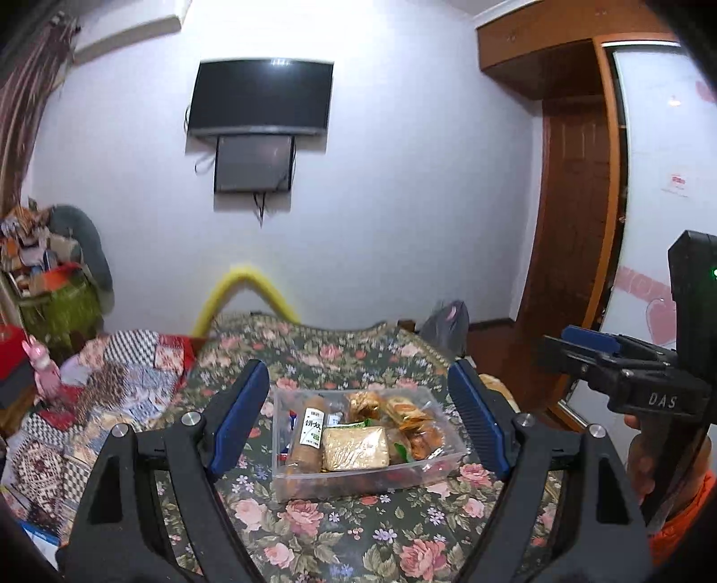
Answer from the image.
> At what distance from the camera does the white wall at x=381, y=202 appear in meters? If something is missing from the image, reply 'None'.
1.51 meters
> From the camera, how far is the wardrobe at x=583, y=224 in meters? If something is missing from the image, reply 'None'.
1.40 meters
